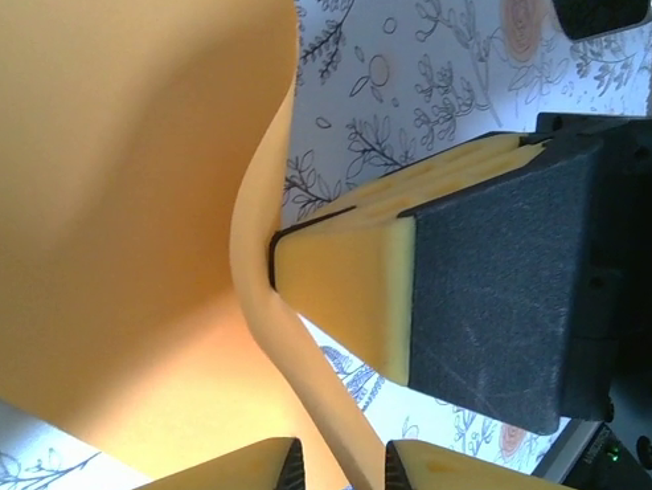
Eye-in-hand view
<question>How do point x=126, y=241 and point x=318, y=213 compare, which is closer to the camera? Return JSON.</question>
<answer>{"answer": "point x=126, y=241"}</answer>
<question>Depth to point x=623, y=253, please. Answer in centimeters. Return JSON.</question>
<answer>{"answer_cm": 10.3}</answer>
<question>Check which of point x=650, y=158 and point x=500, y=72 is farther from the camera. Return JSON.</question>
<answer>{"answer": "point x=500, y=72"}</answer>
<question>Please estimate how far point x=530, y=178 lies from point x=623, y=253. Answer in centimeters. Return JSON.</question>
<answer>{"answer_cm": 3.1}</answer>
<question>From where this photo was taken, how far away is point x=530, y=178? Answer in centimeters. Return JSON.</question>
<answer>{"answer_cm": 9.1}</answer>
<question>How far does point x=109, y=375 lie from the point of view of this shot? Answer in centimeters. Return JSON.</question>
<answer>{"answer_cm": 10.5}</answer>
